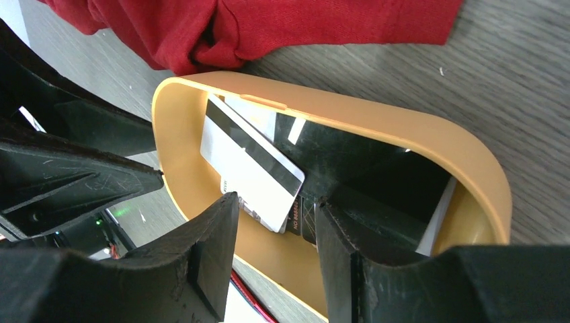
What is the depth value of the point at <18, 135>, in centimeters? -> Its depth is about 14.3 cm.
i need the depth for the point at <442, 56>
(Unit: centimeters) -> Close to 11.0 cm.
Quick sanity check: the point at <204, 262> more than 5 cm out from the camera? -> Yes
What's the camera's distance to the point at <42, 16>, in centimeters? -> Maybe 36.9 cm.
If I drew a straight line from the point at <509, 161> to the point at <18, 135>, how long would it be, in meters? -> The distance is about 0.219 m.
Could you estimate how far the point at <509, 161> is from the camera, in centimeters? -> I'd say 10.7 cm.
